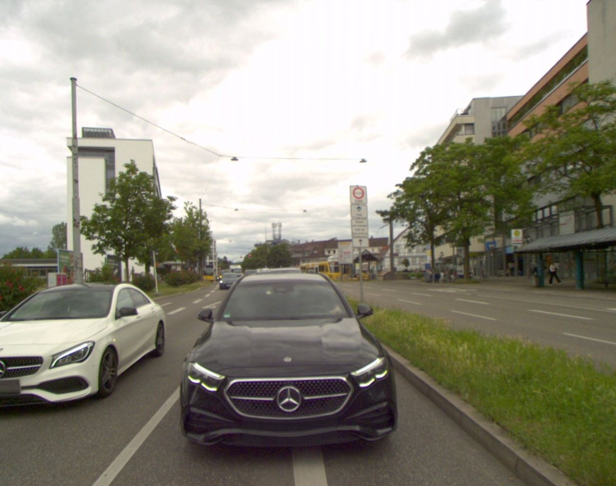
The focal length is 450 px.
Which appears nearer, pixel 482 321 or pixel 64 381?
pixel 64 381

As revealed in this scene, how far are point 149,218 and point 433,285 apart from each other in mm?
24851

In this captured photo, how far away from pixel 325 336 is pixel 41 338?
11.6 feet

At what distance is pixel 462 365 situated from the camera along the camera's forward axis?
5519 millimetres

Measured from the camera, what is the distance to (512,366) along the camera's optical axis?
545 cm

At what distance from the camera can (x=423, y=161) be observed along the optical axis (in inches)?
1721

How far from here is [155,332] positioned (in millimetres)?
7612

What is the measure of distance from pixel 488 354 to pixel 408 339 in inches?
84.1

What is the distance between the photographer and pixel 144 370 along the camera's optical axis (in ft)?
24.4

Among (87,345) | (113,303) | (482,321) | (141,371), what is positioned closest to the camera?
(87,345)

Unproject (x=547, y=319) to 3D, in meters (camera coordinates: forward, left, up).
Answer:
(15.08, -7.74, -2.55)

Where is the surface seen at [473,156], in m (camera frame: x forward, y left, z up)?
(38.76, -13.42, 6.96)

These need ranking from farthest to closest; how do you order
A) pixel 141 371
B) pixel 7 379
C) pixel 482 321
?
pixel 482 321 → pixel 141 371 → pixel 7 379

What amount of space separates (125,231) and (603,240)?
26435 millimetres

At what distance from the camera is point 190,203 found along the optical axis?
55.2 m

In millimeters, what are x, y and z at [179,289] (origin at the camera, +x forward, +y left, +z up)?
(38016, 11288, -4088)

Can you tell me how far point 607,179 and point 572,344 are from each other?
1794 centimetres

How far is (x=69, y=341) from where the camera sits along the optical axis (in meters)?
5.24

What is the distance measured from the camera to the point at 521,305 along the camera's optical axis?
2044cm

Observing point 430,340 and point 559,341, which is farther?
point 559,341

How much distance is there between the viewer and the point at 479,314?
1635 cm

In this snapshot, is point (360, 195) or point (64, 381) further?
point (360, 195)

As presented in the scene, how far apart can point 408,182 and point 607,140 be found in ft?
64.0
